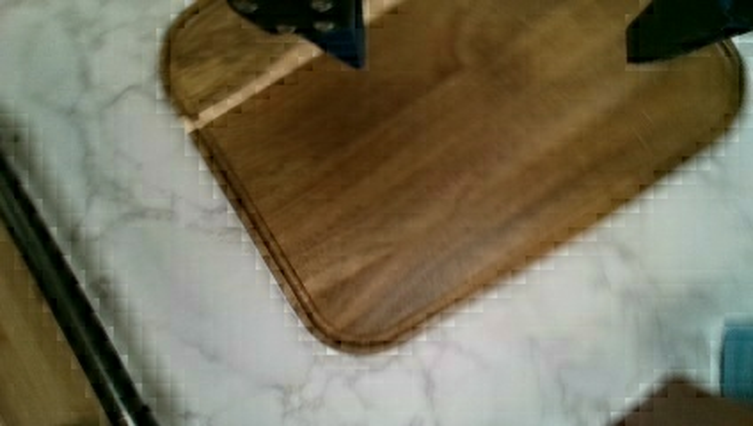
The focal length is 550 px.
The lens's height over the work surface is forty-three centimetres.
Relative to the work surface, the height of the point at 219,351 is zero centimetres.
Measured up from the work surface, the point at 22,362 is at eight centimetres.
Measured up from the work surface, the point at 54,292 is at nine centimetres.
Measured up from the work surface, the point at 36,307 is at four centimetres.
